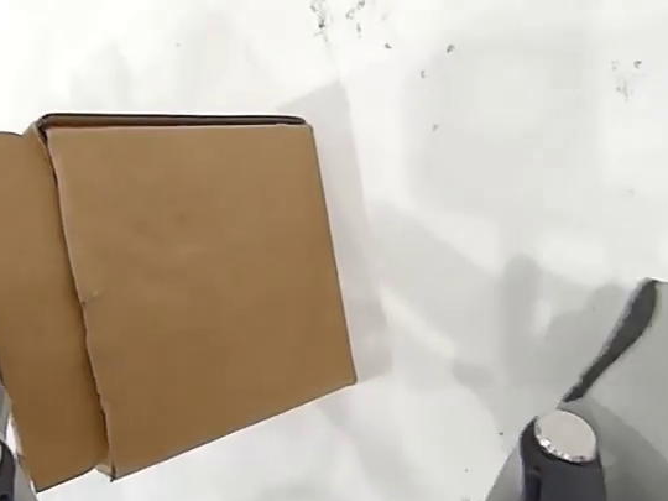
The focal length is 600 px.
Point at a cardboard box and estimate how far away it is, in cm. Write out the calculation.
Position in the image: (152, 261)
Opposite edges: (123, 116), (195, 446)
Size in the image = sqrt((195 - 123)**2 + (446 - 116)**2) = 338 px
True size ~ 8.3 cm
Depth = focal length * true size / size in the image = 600 * 8.3 / 338 = 14.7 cm
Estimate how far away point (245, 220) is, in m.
0.162
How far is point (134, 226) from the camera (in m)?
0.142
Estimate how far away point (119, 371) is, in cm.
14.1
